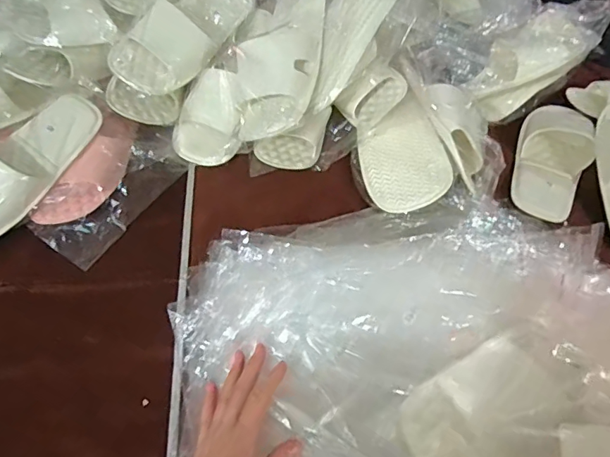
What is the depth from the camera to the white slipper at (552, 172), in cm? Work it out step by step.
Edges: (552, 105), (552, 223)
True span across the view ~ 16.9 cm
Apparent span = 223 - 105 = 118 px
Focal length ~ 480 px
Distance from the camera = focal length * true span / apparent span = 480 * 16.9 / 118 = 68.7 cm
